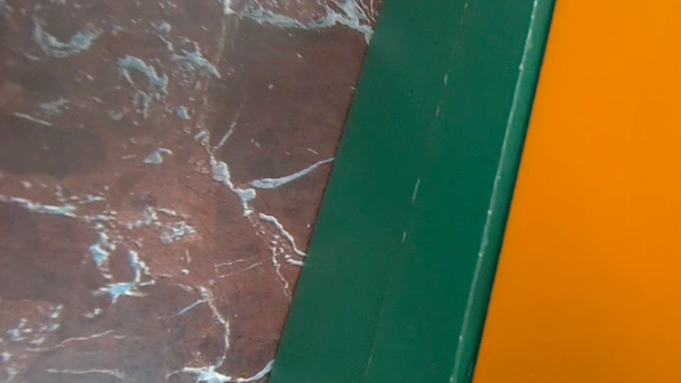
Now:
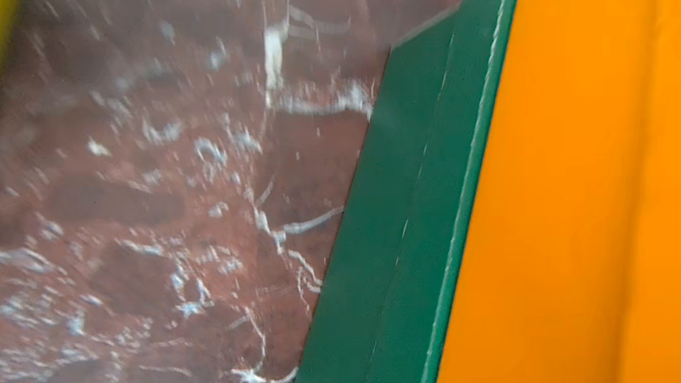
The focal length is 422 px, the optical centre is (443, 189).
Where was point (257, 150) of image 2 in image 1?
[213, 75]
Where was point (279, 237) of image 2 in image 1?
[247, 194]
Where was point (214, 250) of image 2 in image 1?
[153, 211]
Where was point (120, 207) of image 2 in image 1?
[3, 147]
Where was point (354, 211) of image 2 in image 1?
[347, 163]
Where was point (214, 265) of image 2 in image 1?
[153, 231]
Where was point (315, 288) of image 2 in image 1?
[296, 260]
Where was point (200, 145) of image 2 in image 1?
[127, 62]
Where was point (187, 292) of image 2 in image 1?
[115, 268]
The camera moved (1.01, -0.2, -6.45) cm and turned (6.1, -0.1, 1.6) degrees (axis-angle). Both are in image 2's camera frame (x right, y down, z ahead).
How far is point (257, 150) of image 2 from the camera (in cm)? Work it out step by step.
Match in image 1: (213, 75)
Lens distortion: small, but non-square pixels can throw off triangulation
Depth by eye ~ 25.1 cm
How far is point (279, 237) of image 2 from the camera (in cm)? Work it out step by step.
Match in image 1: (247, 194)
Lens distortion: small
Corrected for the turn = (247, 194) rotated by (-6.1, 0.1, -1.6) degrees = (247, 245)
Parallax in x = 247 - 279 = -32 px
Pixels from centre = 247 - 443 = -196 px
Depth = (focal length * move right - pixels from centre * move ahead) / parallax = (422 * 1.01 - (-196) * (-6.45)) / (-32) = (426.22 - 1264.2) / (-32) = -837.98 / (-32) = 26.2 cm
